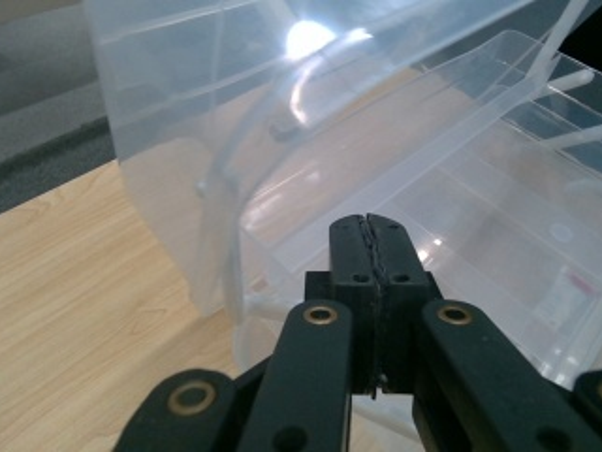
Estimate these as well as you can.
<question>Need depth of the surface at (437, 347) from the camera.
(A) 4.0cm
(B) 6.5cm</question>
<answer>B</answer>
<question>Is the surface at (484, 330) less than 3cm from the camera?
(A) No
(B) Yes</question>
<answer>A</answer>
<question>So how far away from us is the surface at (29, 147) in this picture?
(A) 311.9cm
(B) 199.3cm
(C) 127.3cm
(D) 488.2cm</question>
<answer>C</answer>
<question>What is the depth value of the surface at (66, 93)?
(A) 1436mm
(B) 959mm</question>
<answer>A</answer>
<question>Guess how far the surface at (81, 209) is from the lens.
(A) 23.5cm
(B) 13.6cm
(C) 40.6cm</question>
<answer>C</answer>
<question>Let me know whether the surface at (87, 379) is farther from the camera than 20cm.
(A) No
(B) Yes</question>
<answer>B</answer>
